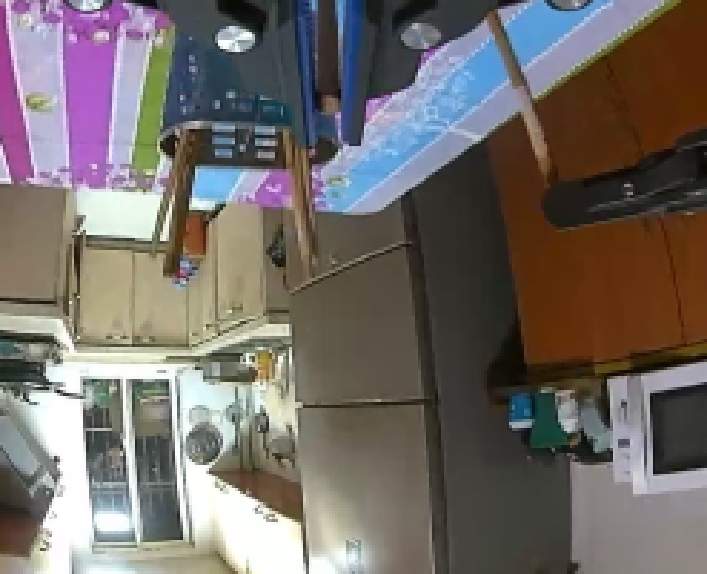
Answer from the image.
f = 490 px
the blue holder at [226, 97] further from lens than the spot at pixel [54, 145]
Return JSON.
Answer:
{"value": false}
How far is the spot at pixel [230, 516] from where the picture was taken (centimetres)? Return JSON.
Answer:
{"value_cm": 289}
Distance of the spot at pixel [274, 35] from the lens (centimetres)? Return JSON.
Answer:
{"value_cm": 8}
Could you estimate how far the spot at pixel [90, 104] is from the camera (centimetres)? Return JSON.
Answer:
{"value_cm": 49}
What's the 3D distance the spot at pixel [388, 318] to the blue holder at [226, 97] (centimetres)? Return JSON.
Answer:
{"value_cm": 82}
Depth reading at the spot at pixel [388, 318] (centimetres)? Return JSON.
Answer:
{"value_cm": 112}
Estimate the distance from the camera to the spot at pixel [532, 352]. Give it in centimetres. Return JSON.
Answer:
{"value_cm": 108}
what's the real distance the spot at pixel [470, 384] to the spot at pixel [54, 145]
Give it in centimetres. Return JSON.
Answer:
{"value_cm": 99}
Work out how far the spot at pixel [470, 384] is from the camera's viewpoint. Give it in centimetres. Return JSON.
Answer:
{"value_cm": 111}
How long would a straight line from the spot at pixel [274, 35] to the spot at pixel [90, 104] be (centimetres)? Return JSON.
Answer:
{"value_cm": 54}
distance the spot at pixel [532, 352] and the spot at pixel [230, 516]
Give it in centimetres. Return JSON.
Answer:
{"value_cm": 259}
